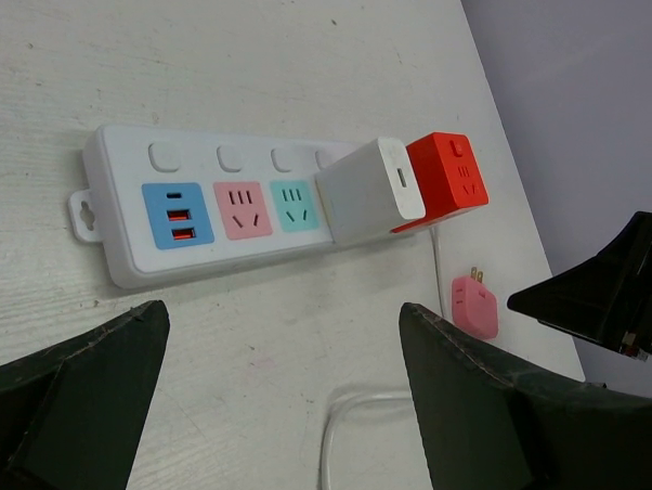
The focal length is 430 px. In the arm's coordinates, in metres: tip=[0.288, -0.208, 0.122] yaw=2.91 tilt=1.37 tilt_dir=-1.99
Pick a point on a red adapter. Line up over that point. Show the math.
Red adapter: at (443, 162)
Where the gripper would land: (153, 355)
Offset right in the picture ≈ 0.150 m
Offset up in the picture ≈ 0.143 m
Picture right, in the arm's axes = (cos(yaw), sin(yaw)) = (cos(2.91), sin(2.91)) = (-0.973, 0.230)
Picture up, in the arm's axes = (-sin(yaw), cos(yaw)) = (-0.230, -0.973)
Move = offset right · picture right + offset up · picture up = 0.150 · (-0.973, 0.230) + 0.143 · (-0.230, -0.973) = (-0.179, -0.105) m
Goal = tip + move = (0.288, -0.208) + (-0.179, -0.105) = (0.109, -0.313) m
Distance to move = √((-0.179)² + (-0.105)²) = 0.208 m
Lined up already (within 0.02 m)? 0.208 ≥ 0.02, so no
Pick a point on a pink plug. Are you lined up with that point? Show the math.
Pink plug: at (474, 304)
Where the gripper would land: (153, 355)
Offset right in the picture ≈ 0.319 m
Offset up in the picture ≈ 0.093 m
Picture right, in the arm's axes = (cos(yaw), sin(yaw)) = (cos(2.91), sin(2.91)) = (-0.973, 0.230)
Picture up, in the arm's axes = (-sin(yaw), cos(yaw)) = (-0.230, -0.973)
Move = offset right · picture right + offset up · picture up = 0.319 · (-0.973, 0.230) + 0.093 · (-0.230, -0.973) = (-0.332, -0.017) m
Goal = tip + move = (0.288, -0.208) + (-0.332, -0.017) = (-0.044, -0.225) m
Distance to move = √((-0.332)² + (-0.017)²) = 0.332 m
Lined up (within 0.02 m)? 0.332 ≥ 0.02, so no
